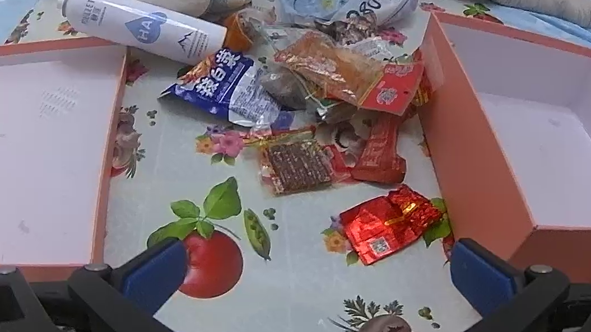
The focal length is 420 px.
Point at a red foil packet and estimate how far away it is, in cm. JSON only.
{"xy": [384, 224], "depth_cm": 38.6}
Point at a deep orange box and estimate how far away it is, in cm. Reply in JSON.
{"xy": [555, 166], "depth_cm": 50.4}
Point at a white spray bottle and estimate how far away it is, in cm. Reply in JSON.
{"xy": [103, 14], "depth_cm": 44.2}
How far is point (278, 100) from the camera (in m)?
0.49
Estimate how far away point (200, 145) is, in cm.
43.7
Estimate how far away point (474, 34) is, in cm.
52.9
